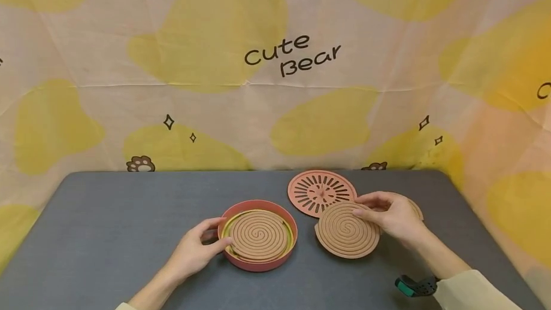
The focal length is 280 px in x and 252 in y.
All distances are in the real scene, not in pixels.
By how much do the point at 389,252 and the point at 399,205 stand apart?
0.453 feet

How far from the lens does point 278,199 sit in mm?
688

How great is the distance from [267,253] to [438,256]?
28.4cm

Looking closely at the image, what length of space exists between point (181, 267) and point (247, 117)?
386 mm

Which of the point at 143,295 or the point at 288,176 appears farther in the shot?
the point at 288,176

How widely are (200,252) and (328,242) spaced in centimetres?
25.4

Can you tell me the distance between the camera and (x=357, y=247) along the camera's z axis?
0.551 metres

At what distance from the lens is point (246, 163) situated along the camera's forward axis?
0.765 m

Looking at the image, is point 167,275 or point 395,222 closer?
point 167,275

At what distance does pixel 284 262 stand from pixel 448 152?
54.1cm

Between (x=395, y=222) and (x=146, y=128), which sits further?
(x=146, y=128)

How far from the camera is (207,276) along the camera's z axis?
530 mm

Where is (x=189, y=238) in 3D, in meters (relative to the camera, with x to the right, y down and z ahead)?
(-0.156, 0.169, 0.492)

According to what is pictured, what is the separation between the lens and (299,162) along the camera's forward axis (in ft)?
2.534

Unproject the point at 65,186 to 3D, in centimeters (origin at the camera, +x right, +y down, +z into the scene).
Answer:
(-53.4, 8.7, 66.3)

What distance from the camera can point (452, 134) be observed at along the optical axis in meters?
0.734

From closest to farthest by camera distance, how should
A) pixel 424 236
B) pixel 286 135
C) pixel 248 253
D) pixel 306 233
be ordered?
pixel 424 236 < pixel 248 253 < pixel 306 233 < pixel 286 135

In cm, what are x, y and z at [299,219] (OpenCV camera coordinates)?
(5.5, 16.3, 65.0)

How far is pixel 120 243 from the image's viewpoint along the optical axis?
567mm

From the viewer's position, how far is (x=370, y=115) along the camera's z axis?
0.673 m

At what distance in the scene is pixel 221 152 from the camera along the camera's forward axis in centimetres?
72.1

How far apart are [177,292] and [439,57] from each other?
2.409ft

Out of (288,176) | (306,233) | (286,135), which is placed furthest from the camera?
(288,176)
